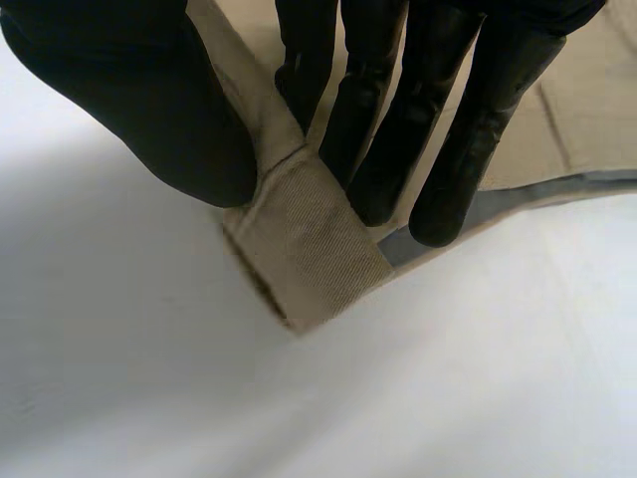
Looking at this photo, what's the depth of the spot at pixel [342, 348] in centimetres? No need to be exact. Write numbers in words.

Seventeen centimetres.

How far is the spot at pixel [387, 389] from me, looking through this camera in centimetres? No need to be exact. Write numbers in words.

Seventeen centimetres.

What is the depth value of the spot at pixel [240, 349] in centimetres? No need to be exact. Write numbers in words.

Sixteen centimetres.

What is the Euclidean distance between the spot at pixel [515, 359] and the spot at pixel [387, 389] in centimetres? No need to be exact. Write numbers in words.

Seven centimetres.

